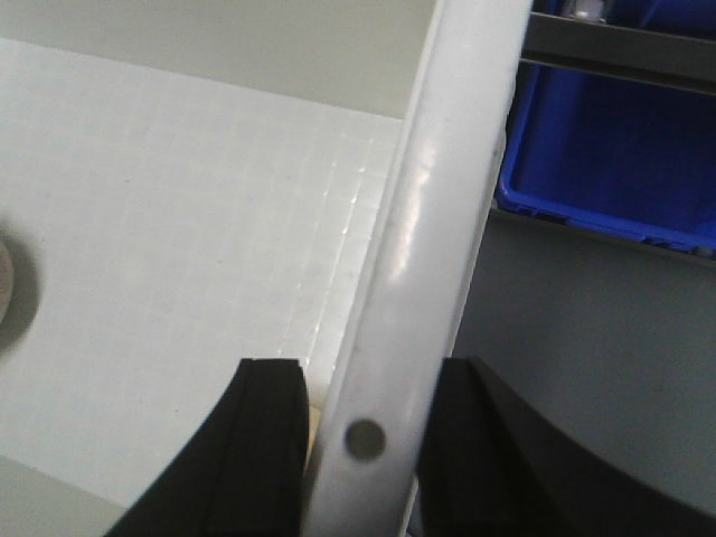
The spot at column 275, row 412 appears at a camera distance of 9 cm.
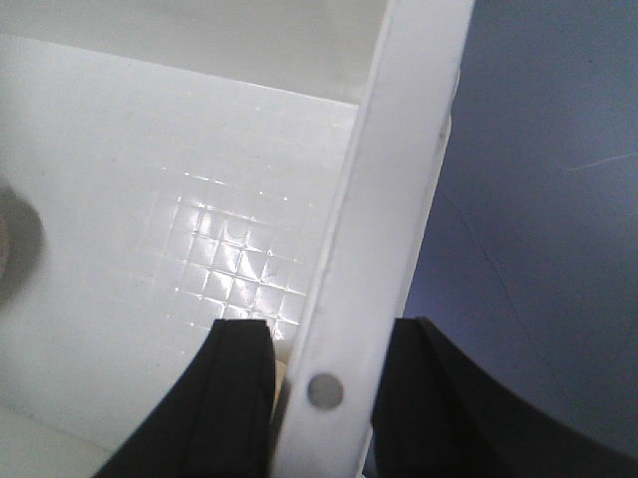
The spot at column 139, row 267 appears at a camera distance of 34 cm.
